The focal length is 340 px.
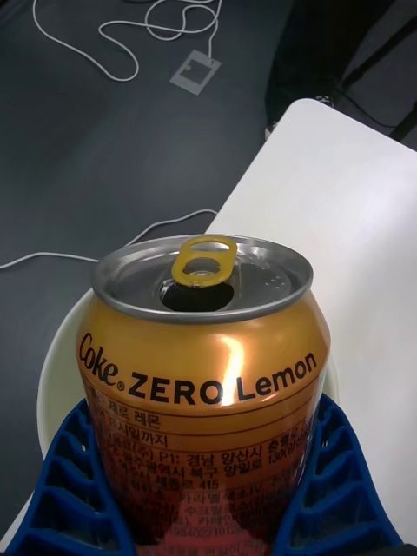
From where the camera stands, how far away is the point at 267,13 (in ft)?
5.83

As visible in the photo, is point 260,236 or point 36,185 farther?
point 36,185

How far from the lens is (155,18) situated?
173.6 centimetres

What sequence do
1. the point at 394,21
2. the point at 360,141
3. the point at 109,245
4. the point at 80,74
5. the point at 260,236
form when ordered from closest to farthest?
1. the point at 260,236
2. the point at 360,141
3. the point at 109,245
4. the point at 80,74
5. the point at 394,21

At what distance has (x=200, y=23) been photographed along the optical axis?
5.690 ft

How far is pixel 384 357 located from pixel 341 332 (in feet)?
0.23

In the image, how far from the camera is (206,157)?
1.48 m

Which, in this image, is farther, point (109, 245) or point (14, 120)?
point (14, 120)

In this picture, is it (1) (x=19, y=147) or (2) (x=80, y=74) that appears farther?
(2) (x=80, y=74)

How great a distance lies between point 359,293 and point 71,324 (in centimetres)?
43.0

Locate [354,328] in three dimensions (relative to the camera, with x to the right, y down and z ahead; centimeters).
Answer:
(21.8, 7.3, 50.5)

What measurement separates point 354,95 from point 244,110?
1.742 feet

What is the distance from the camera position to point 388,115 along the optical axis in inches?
61.70

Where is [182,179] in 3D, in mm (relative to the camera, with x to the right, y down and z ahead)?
(-106, -423, 1436)

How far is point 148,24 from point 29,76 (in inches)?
25.32

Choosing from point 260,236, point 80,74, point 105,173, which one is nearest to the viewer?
point 260,236

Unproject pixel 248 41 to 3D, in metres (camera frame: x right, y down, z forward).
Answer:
(0.211, -1.205, 1.707)

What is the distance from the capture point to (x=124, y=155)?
4.797 ft

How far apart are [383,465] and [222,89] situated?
1.63 meters

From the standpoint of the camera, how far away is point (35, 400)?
1146 mm

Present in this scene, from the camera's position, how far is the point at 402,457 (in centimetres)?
45.6

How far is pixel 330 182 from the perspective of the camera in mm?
578

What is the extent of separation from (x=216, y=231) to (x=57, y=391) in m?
0.36
